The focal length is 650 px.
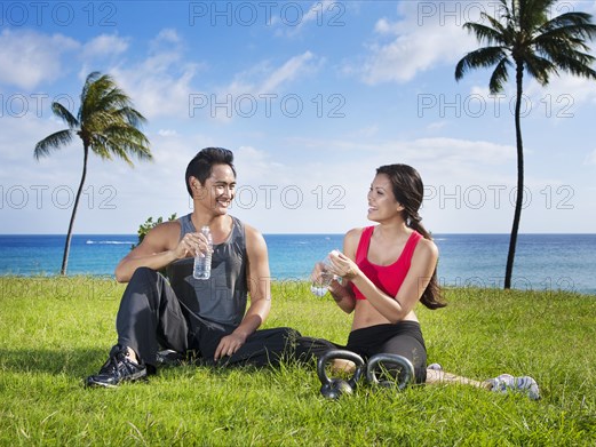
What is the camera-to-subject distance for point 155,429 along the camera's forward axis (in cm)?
368

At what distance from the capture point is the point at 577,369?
19.4 ft

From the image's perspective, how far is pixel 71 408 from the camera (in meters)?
4.12

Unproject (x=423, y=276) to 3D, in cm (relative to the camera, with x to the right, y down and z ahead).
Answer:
(98, 41, 508)

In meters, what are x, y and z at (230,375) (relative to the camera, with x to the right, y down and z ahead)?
(-0.52, 1.17, 4.99)

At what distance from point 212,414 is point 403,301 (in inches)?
69.9

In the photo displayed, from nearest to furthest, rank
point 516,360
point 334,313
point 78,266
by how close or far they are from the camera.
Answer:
1. point 516,360
2. point 334,313
3. point 78,266

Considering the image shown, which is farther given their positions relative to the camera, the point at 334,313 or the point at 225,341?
the point at 334,313

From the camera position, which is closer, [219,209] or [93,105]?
[219,209]

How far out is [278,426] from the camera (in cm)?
384

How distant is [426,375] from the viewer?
495 cm

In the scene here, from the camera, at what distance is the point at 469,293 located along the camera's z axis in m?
14.2

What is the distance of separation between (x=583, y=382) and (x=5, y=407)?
435 centimetres

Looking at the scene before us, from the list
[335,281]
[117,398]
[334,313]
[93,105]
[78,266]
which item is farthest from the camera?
[78,266]

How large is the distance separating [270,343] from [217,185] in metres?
1.40

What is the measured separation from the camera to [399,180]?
5086 millimetres

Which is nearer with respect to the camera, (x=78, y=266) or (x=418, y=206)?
(x=418, y=206)

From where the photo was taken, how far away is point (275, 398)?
4.40 metres

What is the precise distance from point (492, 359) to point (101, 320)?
15.8 feet

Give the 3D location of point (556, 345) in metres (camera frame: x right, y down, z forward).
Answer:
(3.23, 1.53, 8.10)

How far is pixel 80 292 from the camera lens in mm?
12073

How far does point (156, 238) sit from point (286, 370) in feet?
5.52

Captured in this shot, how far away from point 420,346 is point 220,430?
6.15 ft
